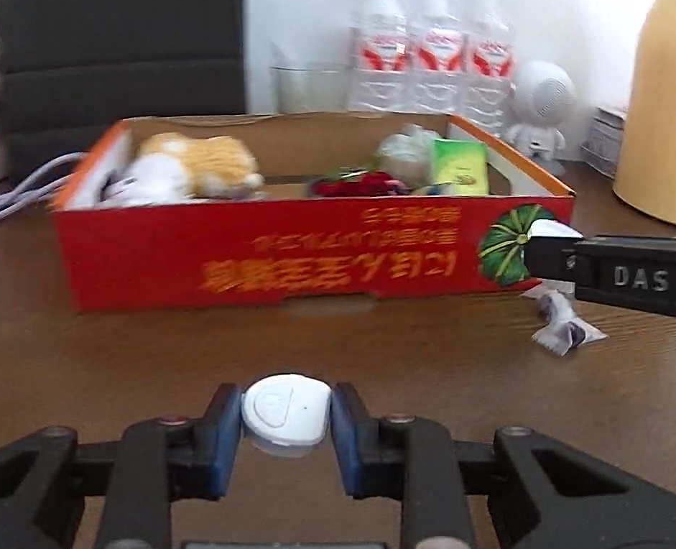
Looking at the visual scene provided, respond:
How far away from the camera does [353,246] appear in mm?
314

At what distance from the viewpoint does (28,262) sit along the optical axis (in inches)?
14.08

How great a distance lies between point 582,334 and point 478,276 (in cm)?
7.9

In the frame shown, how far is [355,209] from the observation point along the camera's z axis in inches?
11.85

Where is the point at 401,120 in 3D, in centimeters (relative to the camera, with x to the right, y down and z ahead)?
(6.3, -15.0, 50.8)

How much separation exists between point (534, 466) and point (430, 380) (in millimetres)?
193

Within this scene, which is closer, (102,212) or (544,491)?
(544,491)

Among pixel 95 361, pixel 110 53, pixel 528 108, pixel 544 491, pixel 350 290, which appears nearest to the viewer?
pixel 544 491

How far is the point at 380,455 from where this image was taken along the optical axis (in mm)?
97

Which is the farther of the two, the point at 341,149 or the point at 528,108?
the point at 528,108

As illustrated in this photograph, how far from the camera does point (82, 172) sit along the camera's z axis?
325 millimetres

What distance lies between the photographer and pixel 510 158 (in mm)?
411

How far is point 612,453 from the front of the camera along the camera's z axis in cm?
22.7

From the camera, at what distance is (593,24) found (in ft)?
1.927

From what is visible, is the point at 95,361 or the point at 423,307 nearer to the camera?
the point at 95,361

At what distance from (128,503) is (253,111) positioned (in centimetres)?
57.3

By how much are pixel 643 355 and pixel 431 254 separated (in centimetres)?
15.2

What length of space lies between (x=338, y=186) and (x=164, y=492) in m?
0.372

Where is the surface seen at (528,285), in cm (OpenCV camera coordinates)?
(13.1, 0.8, 35.4)

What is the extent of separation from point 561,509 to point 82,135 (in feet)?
1.726

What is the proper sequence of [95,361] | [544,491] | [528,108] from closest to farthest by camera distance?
[544,491] < [95,361] < [528,108]

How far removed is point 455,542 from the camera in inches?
2.49

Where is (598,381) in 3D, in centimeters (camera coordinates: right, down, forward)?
(14.7, 6.0, 27.3)
